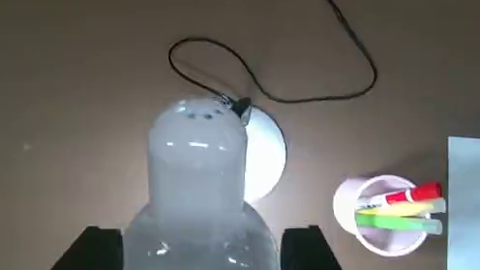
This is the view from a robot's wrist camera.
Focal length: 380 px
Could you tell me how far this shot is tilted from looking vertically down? 5 degrees
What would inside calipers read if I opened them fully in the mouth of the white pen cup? 0.082 meters
